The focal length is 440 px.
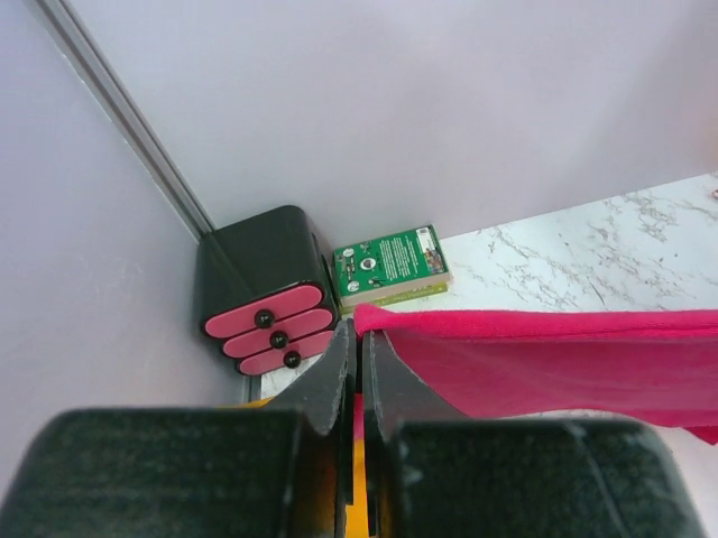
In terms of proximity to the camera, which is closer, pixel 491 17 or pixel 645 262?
pixel 491 17

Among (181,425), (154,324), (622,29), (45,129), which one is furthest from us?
(622,29)

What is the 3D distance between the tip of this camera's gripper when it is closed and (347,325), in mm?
18

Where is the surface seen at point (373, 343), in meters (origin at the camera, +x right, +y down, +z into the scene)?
(0.002, 0.019, 0.115)

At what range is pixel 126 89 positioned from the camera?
600 mm

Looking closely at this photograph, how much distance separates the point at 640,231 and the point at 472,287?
1.042ft

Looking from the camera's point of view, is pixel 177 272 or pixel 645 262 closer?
pixel 177 272

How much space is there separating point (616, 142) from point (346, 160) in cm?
47.3

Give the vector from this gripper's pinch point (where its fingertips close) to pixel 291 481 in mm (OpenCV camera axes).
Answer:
(-4, -1, -113)

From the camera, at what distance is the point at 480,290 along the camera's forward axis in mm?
778

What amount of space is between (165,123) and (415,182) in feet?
1.340

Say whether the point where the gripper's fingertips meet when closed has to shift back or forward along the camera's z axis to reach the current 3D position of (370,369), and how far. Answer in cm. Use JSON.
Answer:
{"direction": "back", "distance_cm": 5.3}

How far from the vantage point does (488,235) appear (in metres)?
0.858

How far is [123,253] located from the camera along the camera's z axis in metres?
0.554

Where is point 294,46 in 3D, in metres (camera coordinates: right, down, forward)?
(-0.095, -0.302, 0.587)

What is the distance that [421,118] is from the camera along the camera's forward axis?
68.5 cm

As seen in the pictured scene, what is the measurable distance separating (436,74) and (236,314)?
0.456m

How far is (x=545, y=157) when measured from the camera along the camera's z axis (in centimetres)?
76.6

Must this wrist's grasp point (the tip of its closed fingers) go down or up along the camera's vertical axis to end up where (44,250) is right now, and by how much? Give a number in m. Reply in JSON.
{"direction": "up", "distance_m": 0.039}

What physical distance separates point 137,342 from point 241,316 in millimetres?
149

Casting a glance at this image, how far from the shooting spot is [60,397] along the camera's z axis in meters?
0.404

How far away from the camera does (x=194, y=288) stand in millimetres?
701

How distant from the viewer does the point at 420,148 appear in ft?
2.374

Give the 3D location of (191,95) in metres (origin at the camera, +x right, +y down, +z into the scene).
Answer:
(-0.246, -0.248, 0.617)

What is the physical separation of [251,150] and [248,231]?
0.137m

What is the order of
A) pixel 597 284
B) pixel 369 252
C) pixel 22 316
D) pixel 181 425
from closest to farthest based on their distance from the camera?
pixel 181 425 → pixel 22 316 → pixel 597 284 → pixel 369 252

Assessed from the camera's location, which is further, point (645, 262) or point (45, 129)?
point (645, 262)
